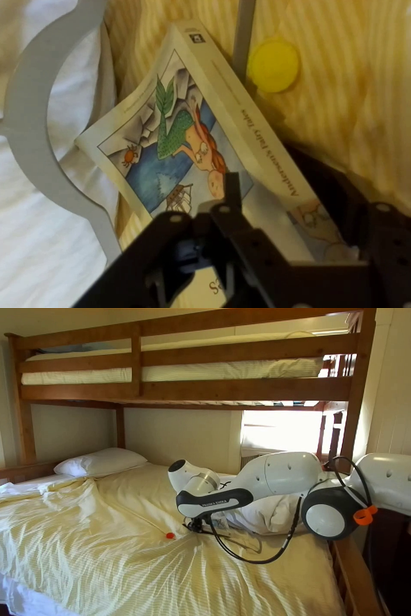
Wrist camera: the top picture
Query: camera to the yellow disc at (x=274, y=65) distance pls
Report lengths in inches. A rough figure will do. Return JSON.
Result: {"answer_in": 8}
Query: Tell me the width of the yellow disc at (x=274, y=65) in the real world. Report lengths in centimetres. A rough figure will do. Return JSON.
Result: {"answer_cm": 3}
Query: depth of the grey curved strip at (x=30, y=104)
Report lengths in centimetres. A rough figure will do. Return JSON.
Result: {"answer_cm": 17}
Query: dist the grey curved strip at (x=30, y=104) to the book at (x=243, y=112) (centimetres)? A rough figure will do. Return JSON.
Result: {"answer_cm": 11}
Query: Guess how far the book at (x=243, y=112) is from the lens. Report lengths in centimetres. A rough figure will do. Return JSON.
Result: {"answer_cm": 17}
